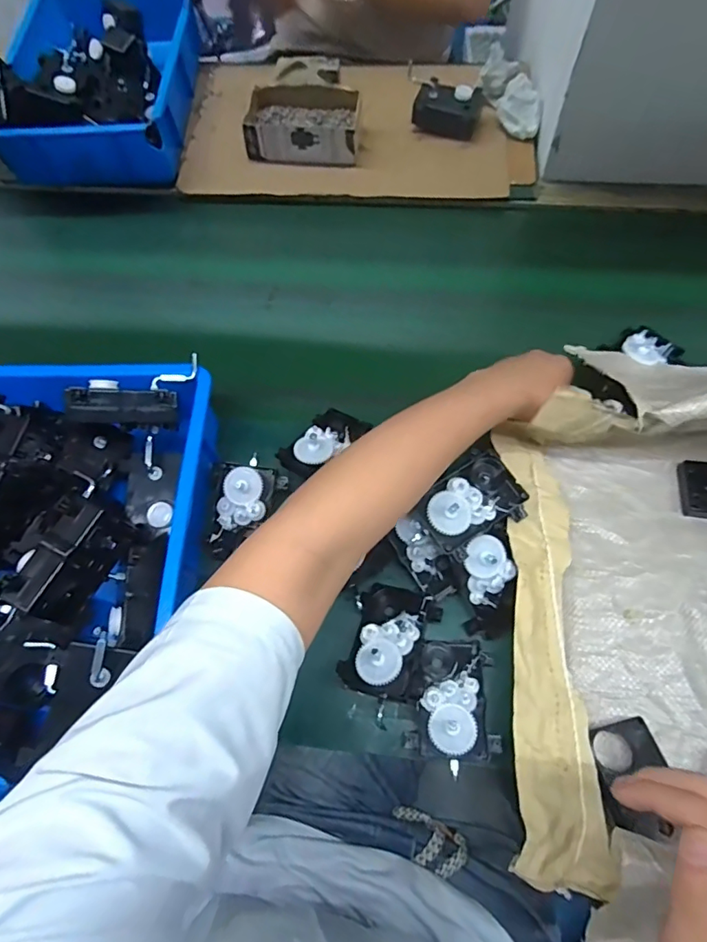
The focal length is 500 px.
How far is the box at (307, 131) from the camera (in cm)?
79.2
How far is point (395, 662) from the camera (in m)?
0.45
